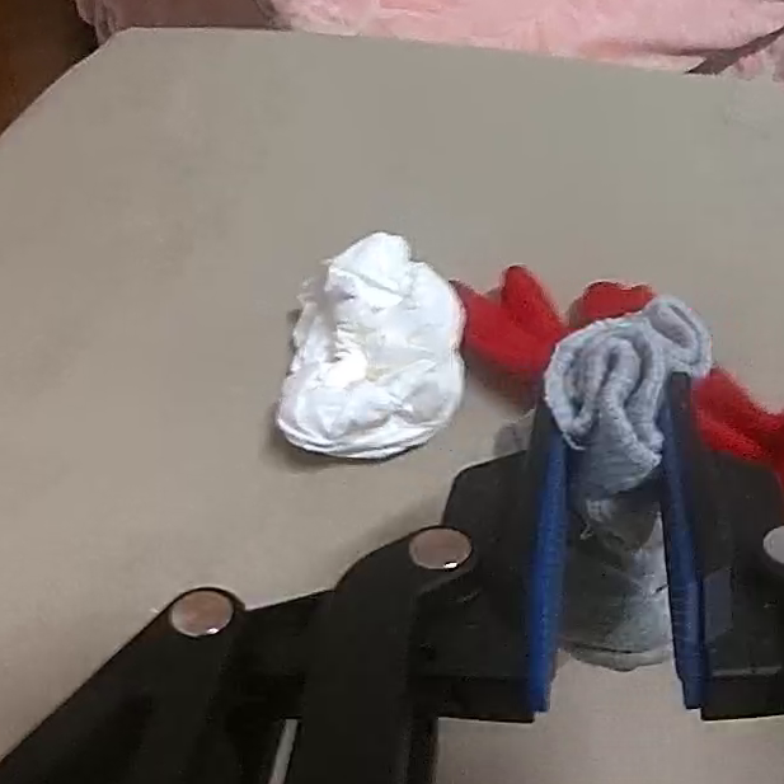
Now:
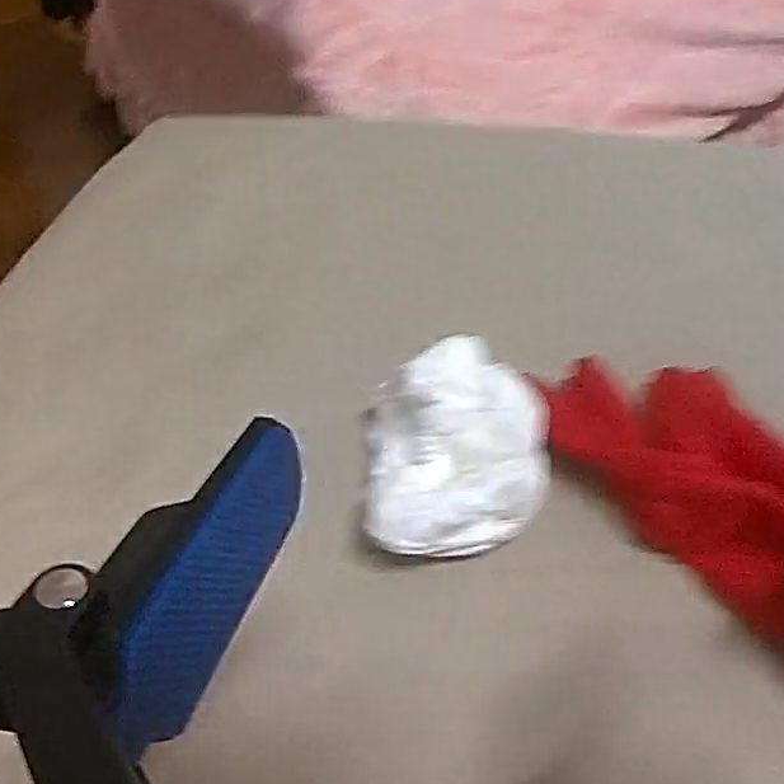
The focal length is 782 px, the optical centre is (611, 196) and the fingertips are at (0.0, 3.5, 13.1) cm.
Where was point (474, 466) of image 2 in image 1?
[388, 365]
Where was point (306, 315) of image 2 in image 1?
[244, 218]
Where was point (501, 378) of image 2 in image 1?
[420, 277]
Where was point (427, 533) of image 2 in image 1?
[335, 430]
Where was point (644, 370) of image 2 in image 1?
[577, 285]
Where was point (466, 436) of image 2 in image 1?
[383, 334]
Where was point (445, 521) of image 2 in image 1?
[354, 419]
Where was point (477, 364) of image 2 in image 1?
[397, 262]
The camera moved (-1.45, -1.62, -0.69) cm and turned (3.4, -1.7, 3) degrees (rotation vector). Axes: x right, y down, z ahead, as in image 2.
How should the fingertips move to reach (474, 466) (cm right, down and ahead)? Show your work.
In image 1: (388, 365)
Lens distortion: large, but it has little effect on this depth
With the camera's turn undone = (388, 365) rotated by (-3.4, 1.7, -3) degrees = (420, 424)
Shift in x = 420 - 474 = -54 px
Pixels from centre = 420 - 611 = -191 px
Depth = (focal length * move right - pixels from centre * move ahead) / shift = (782 * (-1.45) - (-191) * (-0.69)) / (-54) = (-1133.9 - 131.79) / (-54) = -1265.69 / (-54) = 23.4 cm
Right of the camera ~ -4.3 cm
Down from the camera ~ 8.5 cm
From the fingertips = (right, down, depth) - fingertips = (-4.3, 8.5, 23.4) - (0.0, 3.5, 13.1) = (-4.3, 5.0, 10.3) cm
Is that point where the fingertips would close? no
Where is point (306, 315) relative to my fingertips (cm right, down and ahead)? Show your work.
In image 1: (244, 218)
Lens distortion: too large to triangulate
Estimated depth ~ 31.8 cm
Right of the camera ~ -13.2 cm
Down from the camera ~ 5.2 cm
From the fingertips = (right, down, depth) - fingertips = (-13.2, 5.2, 31.8) - (0.0, 3.5, 13.1) = (-13.2, 1.7, 18.7) cm
Is that point where the fingertips would close? no
